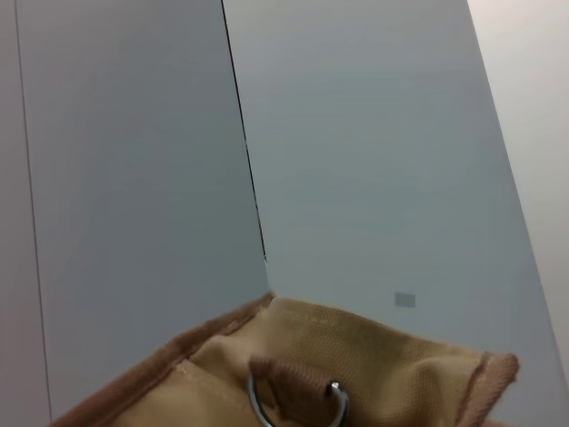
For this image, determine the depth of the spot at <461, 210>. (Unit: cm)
88.7 centimeters
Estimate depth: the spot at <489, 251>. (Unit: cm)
88.0 centimeters
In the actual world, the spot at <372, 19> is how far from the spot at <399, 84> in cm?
11.5 centimeters
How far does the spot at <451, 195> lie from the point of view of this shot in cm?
88.9 centimeters
